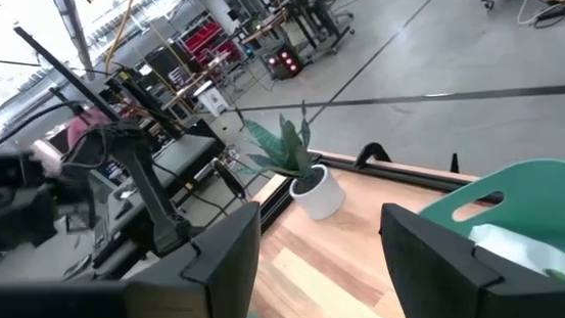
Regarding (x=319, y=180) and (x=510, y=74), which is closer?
(x=319, y=180)

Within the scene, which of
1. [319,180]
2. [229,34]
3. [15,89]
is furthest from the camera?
[229,34]

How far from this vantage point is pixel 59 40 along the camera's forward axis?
3.995 m

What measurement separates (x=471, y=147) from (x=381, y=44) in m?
2.616

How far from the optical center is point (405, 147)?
2.262m

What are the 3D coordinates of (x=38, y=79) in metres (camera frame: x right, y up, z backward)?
(-3.401, 1.111, -4.680)

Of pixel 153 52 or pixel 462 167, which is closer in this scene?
pixel 462 167

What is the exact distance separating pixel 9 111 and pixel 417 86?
519.7 cm

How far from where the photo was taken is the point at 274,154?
2.163ft

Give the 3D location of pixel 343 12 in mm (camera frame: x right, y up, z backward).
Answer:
(1082, 2572, -5819)

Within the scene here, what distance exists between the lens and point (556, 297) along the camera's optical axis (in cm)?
4.3

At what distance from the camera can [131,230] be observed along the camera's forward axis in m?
1.122

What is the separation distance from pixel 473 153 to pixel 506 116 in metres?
0.337

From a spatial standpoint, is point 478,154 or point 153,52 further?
point 153,52

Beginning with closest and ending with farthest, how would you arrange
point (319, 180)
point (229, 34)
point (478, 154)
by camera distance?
point (319, 180), point (478, 154), point (229, 34)

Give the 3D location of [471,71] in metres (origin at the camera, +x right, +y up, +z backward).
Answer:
(1.444, 0.671, -2.491)

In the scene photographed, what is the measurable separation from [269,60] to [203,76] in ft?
3.697

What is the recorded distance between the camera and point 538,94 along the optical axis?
187.4 cm

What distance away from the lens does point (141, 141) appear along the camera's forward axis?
73.9 cm

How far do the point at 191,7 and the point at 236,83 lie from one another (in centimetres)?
140.6

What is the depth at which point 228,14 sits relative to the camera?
5457mm

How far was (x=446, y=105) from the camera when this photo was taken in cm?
234.1

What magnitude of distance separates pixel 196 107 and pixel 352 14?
309.1 cm
